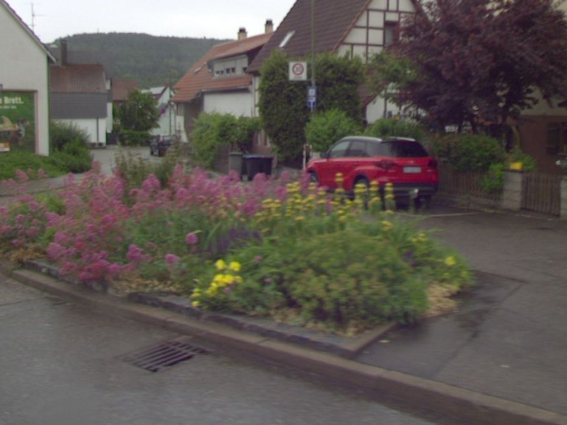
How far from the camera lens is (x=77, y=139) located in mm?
30265

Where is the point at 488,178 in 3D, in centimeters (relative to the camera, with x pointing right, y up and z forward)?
(460, 74, 1485)

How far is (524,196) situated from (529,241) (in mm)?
4807

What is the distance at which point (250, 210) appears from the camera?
7.24 m

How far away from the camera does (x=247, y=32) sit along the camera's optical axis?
160ft

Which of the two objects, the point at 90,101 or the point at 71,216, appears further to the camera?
the point at 90,101

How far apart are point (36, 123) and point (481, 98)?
19667 millimetres

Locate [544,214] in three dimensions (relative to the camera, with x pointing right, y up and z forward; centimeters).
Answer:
(526, -2, 1337)

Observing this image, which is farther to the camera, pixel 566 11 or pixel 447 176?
pixel 447 176

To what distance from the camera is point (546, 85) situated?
15034 mm

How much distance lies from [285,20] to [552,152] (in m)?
21.7

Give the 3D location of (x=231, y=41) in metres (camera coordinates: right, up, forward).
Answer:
(-3.90, 12.57, 49.09)

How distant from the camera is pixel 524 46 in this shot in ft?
47.1

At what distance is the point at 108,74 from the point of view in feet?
215

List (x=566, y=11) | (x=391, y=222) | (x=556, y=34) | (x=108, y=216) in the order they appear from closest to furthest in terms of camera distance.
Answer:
(x=391, y=222), (x=108, y=216), (x=566, y=11), (x=556, y=34)

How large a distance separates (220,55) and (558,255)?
37.0 m

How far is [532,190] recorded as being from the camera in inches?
537

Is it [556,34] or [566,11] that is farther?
[556,34]

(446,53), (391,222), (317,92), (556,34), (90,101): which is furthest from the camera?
(90,101)

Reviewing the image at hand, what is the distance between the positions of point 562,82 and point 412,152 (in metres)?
4.05

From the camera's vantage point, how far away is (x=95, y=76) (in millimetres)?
62156

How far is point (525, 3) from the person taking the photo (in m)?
15.3

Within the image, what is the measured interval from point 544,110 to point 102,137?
48631mm
